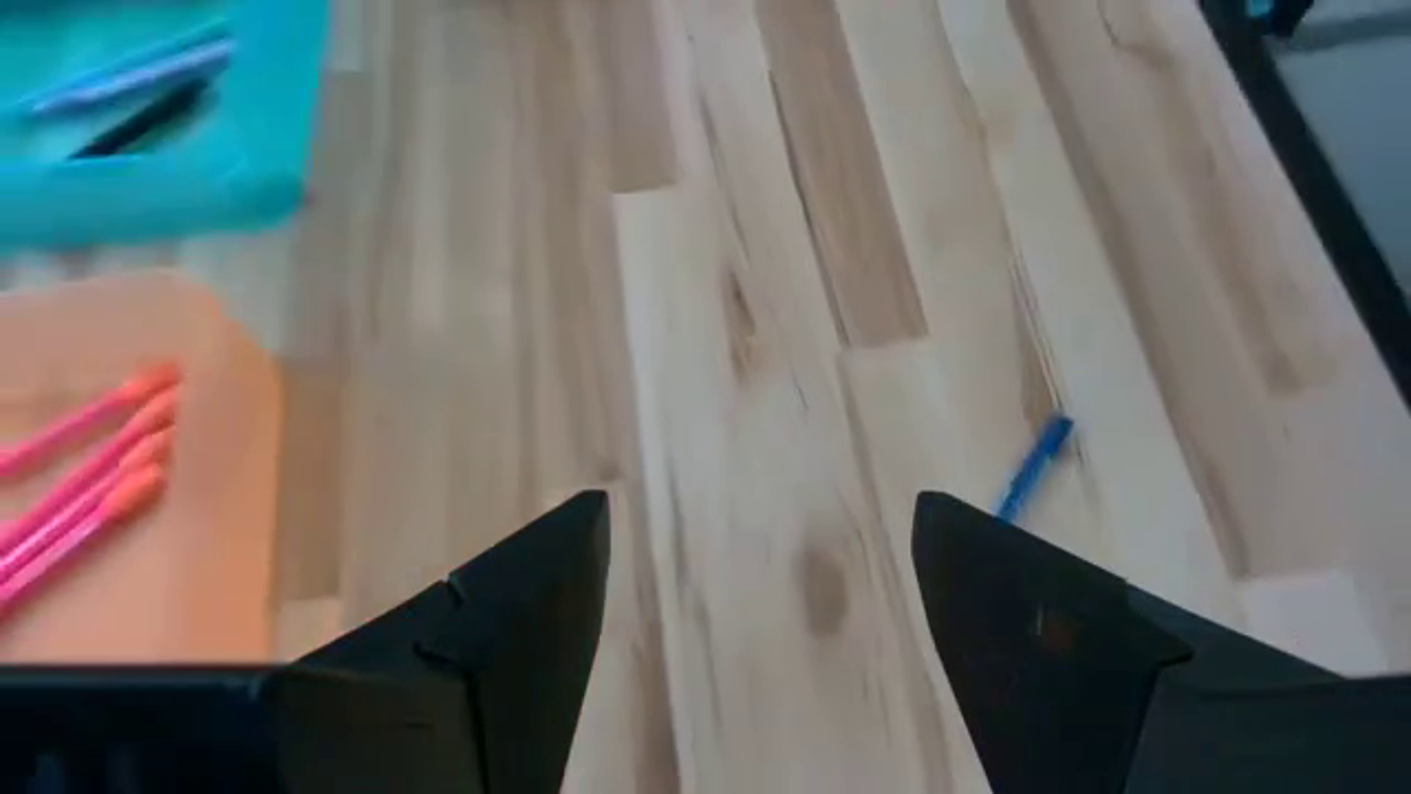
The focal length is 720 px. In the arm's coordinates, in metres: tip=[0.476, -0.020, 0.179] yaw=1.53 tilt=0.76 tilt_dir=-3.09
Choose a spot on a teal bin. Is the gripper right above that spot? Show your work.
Teal bin: at (217, 179)
Where the gripper would land: (779, 640)
Offset right in the image ≈ -0.276 m
Offset up in the image ≈ 0.221 m
Image right, in the arm's axes = (cos(yaw), sin(yaw)) = (cos(1.53), sin(1.53)) = (0.041, 0.999)
Image up, in the arm's axes = (-sin(yaw), cos(yaw)) = (-0.999, 0.041)
Move = offset right · image right + offset up · image up = -0.276 · (0.041, 0.999) + 0.221 · (-0.999, 0.041) = (-0.232, -0.267) m
Target = tip + move = (0.476, -0.020) + (-0.232, -0.267) = (0.244, -0.287) m
Distance to move = √((-0.232)² + (-0.267)²) = 0.354 m
Lined up (within 0.02 m)? 0.354 ≥ 0.02, so no
